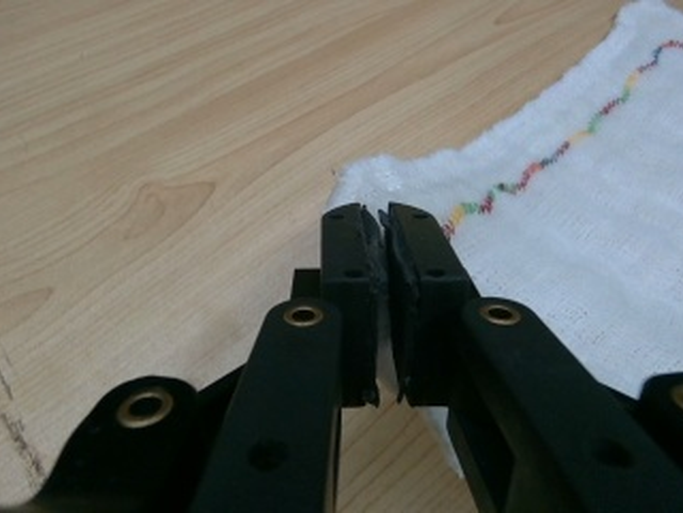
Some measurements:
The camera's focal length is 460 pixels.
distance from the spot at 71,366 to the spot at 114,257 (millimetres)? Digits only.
39

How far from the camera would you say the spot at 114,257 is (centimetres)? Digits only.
16.1

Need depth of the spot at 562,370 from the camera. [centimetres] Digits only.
6.3

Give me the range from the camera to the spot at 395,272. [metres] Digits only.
0.096

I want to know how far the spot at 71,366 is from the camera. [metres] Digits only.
0.141

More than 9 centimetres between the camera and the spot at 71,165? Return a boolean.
true

